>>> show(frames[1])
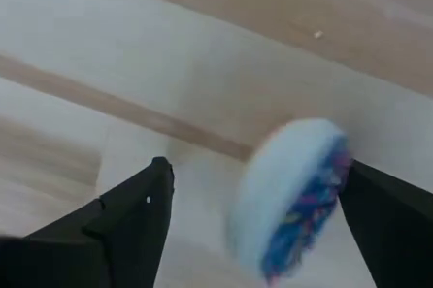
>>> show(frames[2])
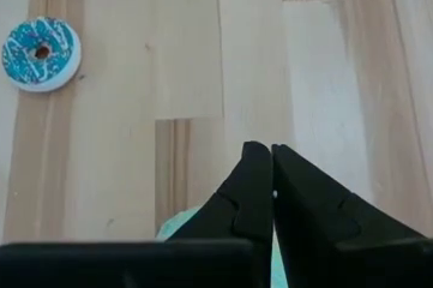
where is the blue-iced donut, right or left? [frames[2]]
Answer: Left
